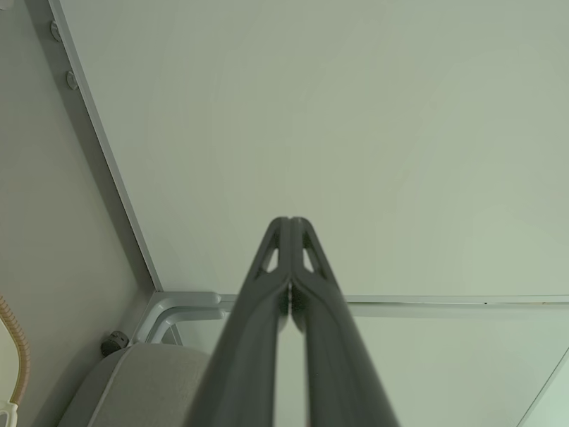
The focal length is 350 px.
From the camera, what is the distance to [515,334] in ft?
2.908

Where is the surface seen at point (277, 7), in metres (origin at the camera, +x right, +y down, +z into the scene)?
(-0.010, -0.333, 0.545)

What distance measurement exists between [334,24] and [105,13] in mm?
389

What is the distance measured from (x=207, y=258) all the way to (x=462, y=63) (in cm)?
67.7

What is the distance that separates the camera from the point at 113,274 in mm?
842

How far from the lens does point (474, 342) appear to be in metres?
0.915

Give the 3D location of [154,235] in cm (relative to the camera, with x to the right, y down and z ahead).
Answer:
(-31.5, 5.2, 83.5)

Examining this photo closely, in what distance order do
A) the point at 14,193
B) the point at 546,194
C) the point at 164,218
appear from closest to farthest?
1. the point at 14,193
2. the point at 546,194
3. the point at 164,218

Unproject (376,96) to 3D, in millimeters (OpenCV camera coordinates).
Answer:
(164, -208, 605)

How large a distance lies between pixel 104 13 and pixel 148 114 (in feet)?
0.597

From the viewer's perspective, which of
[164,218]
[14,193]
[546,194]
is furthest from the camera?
[164,218]

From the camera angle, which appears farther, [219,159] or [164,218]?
[164,218]

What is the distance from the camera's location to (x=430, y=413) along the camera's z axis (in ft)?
3.726

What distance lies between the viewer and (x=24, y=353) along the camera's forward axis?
1.358 ft

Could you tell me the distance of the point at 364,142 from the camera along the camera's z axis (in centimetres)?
65.6

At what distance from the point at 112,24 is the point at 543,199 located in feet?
2.849

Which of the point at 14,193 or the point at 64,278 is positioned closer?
the point at 14,193

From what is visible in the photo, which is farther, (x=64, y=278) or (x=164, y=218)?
(x=164, y=218)

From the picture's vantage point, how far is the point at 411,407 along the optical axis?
44.23 inches

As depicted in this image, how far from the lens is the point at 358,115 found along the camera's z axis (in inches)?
24.79

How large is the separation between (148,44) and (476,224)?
28.86 inches

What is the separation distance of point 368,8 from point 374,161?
0.266 m

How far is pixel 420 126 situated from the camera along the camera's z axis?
2.047 ft
